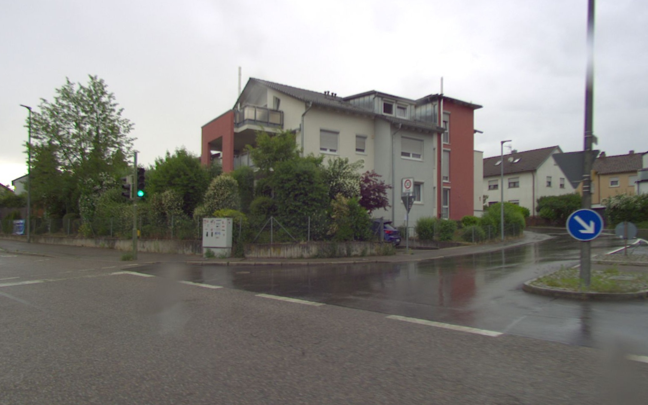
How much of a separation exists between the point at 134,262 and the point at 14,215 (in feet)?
70.0

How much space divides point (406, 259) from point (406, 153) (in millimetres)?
12584

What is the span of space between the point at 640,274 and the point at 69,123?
30.0 m

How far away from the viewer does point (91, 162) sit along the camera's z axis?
26.8 m

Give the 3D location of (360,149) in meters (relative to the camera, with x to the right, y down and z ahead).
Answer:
(2.28, -3.26, 27.61)

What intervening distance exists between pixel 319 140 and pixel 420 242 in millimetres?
8257

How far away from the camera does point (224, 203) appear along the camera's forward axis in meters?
17.3

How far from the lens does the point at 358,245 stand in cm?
1730

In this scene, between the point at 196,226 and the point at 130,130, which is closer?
the point at 196,226

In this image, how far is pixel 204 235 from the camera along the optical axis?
53.0 feet

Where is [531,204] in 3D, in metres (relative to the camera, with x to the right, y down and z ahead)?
(25.35, 0.24, 53.82)

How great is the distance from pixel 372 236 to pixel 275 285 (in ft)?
14.8

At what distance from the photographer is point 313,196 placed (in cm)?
1674

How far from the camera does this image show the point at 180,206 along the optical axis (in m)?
18.4

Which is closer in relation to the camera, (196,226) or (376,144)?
(196,226)

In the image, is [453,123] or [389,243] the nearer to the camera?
[389,243]

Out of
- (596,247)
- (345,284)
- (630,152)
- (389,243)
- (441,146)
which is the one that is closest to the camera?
(345,284)

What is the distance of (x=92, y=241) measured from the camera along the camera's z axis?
70.5 ft

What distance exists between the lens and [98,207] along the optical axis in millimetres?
22225

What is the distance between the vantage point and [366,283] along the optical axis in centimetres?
1739

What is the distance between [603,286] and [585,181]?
6514cm

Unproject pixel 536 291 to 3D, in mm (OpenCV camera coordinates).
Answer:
(4057, 1656, 8381)

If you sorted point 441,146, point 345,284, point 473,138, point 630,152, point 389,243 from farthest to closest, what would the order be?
point 630,152, point 473,138, point 441,146, point 389,243, point 345,284
